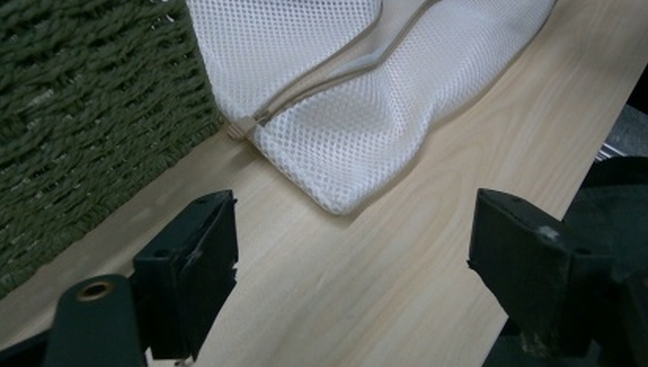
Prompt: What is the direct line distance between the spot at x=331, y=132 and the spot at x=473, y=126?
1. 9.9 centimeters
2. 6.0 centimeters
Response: 1.

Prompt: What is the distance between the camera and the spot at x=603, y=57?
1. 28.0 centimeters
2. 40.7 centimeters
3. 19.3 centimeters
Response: 1.

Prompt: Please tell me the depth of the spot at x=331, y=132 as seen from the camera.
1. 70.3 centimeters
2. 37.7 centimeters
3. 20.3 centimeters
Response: 3.

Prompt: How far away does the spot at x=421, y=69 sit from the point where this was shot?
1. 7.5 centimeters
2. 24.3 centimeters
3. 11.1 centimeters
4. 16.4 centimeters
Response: 2.

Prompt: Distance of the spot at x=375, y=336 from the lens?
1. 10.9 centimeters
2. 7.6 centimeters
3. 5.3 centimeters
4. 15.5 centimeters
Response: 4.

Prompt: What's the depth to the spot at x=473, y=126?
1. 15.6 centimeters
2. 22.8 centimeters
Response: 2.

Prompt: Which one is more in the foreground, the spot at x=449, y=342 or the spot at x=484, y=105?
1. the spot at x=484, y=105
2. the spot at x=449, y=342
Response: 2.

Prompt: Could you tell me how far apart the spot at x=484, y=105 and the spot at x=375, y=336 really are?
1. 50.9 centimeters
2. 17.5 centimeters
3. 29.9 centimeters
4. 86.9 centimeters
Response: 2.

